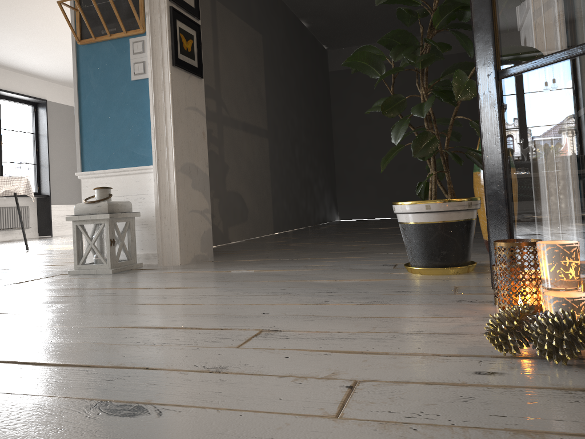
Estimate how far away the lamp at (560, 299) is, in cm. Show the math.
Edges: (542, 299), (584, 303)
Real span ≈ 9.3 cm
Span in pixels = sqrt((584 - 542)^2 + (303 - 299)^2) = 42 px
Focal length ≈ 510 px
Depth = focal length * real span / span in pixels = 510 * 9.3 / 42 = 112.9 cm
